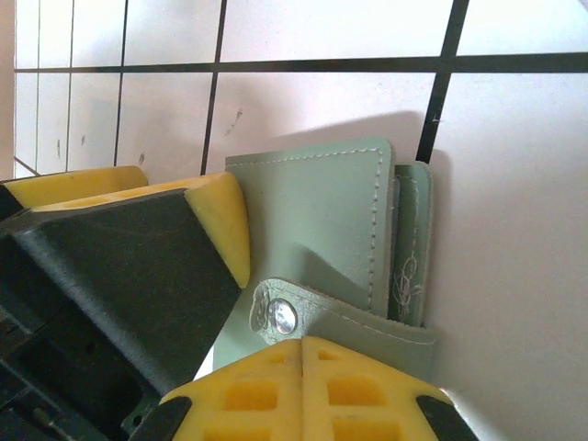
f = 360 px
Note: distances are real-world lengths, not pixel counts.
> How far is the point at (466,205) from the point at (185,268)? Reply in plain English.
2.9 inches or so.
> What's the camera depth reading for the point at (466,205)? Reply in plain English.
3.5 inches, roughly.
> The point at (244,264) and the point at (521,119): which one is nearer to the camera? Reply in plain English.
Closer: the point at (521,119)
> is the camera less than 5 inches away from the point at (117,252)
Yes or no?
Yes
